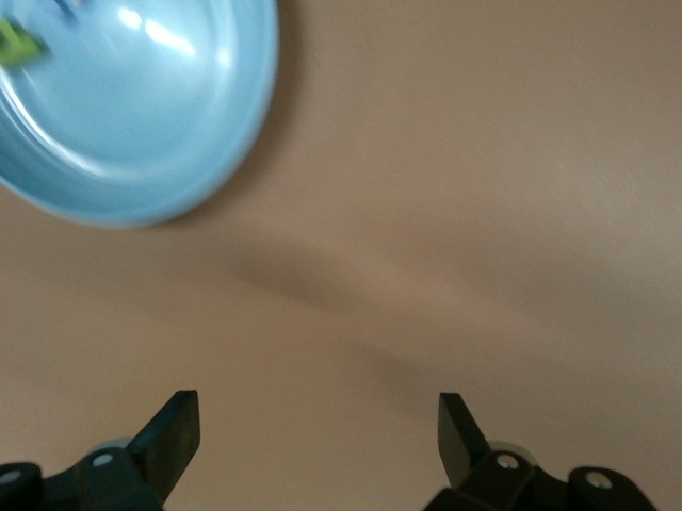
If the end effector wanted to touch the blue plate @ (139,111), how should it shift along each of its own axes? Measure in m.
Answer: 0.107 left / 0.141 up / 0.082 forward
